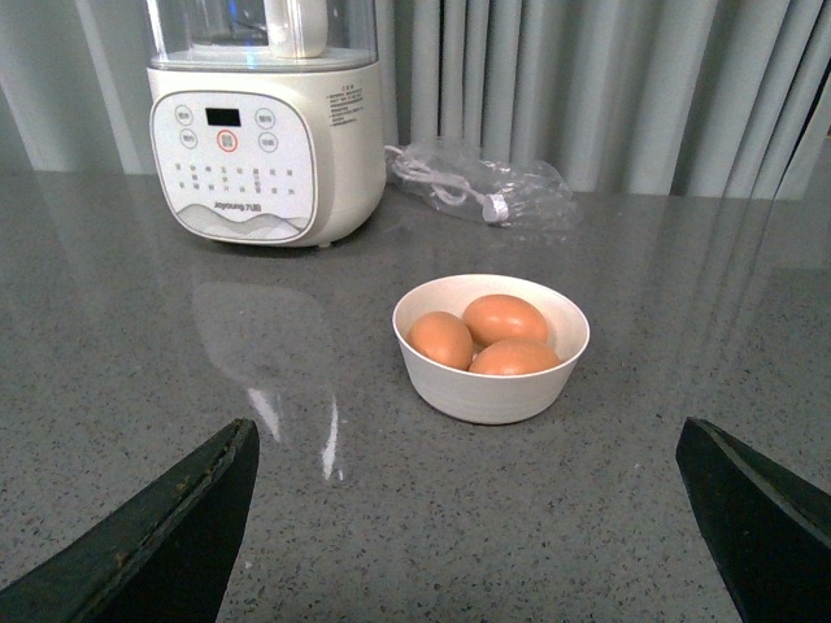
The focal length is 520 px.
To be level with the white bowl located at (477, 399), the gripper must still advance 6 in.
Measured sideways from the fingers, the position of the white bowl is 1 in right.
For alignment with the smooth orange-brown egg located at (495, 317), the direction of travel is right.
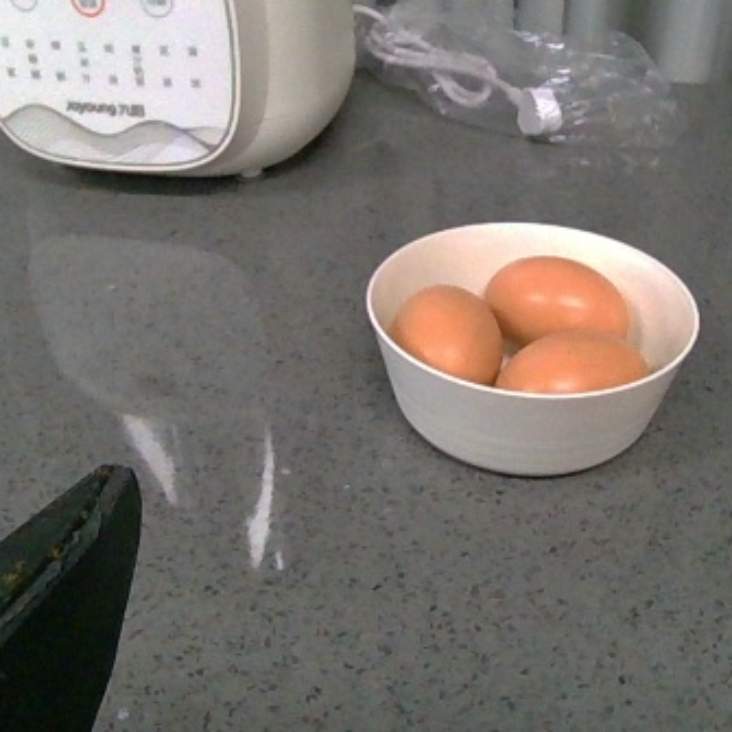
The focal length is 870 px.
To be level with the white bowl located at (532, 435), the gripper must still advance 6 in.
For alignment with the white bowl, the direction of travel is right.
